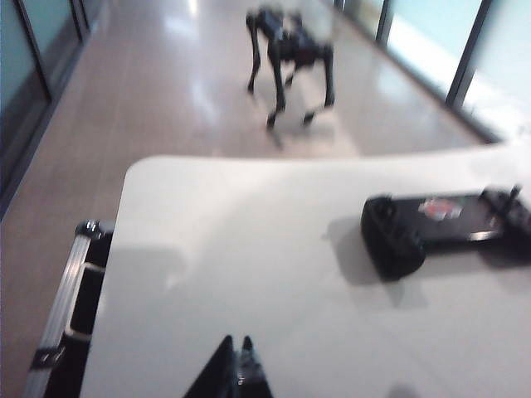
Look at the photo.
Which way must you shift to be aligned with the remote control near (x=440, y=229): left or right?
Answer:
right
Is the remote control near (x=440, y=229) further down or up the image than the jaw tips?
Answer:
up
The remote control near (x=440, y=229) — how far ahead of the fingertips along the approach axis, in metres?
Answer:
0.312 metres
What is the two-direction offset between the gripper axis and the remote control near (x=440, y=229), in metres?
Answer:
0.205 metres right / 0.168 metres down
